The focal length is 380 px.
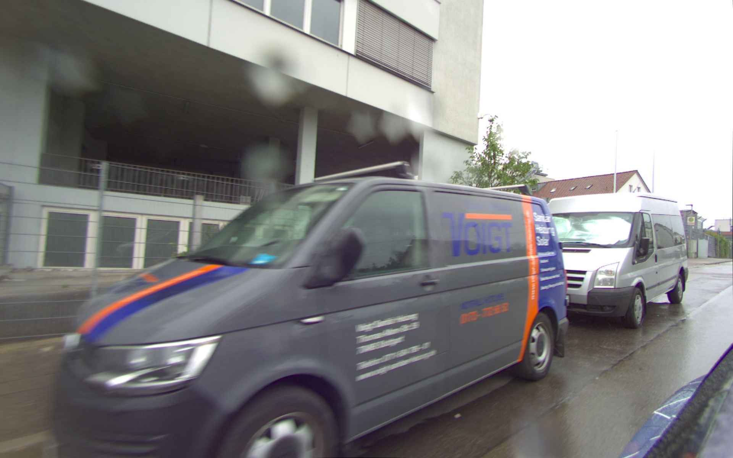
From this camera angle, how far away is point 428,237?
9.23 feet

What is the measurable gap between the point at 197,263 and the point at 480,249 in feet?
7.27

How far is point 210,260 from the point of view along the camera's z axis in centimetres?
246

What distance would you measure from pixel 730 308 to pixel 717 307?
175 millimetres

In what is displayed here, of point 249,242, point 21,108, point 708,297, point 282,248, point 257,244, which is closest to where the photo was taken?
point 282,248

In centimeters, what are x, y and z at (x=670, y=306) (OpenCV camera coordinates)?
(615, 157, 755)

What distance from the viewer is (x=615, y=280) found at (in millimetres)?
5835

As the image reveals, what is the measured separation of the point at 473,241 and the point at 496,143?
10630 mm

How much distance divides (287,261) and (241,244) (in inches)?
24.6

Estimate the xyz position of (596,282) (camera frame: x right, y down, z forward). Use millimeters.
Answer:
(4012, 951, 6468)

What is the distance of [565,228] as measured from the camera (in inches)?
168

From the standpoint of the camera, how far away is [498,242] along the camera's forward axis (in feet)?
11.3

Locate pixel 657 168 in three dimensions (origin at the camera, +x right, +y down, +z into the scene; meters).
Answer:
(21.94, -4.03, 28.08)

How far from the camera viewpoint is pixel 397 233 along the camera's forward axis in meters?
3.31

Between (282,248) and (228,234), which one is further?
(228,234)

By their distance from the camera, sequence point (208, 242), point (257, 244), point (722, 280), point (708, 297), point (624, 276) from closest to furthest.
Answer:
point (257, 244), point (208, 242), point (624, 276), point (708, 297), point (722, 280)

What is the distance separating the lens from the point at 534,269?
12.5 feet

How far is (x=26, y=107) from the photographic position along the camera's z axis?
9.53 m

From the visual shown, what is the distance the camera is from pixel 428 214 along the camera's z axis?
286cm

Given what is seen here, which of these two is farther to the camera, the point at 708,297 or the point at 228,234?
the point at 708,297

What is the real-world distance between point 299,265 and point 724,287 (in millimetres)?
12311

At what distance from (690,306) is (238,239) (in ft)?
29.1

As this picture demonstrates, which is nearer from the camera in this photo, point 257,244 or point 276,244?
point 276,244
